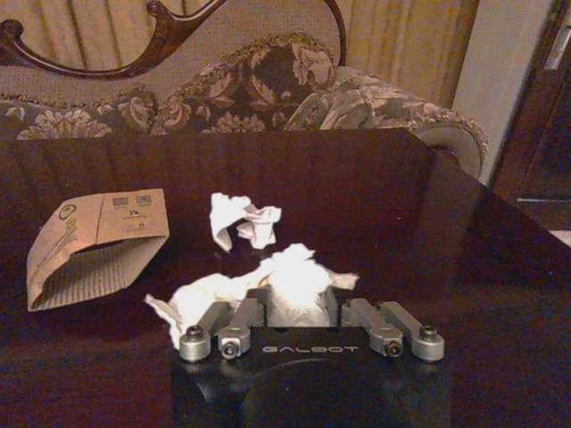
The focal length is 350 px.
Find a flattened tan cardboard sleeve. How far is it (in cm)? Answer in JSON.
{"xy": [88, 240], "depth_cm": 20.8}
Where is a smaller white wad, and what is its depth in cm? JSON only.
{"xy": [227, 212], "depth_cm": 27.3}
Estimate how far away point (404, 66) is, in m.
2.183
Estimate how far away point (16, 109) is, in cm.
125.8
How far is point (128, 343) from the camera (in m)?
0.203
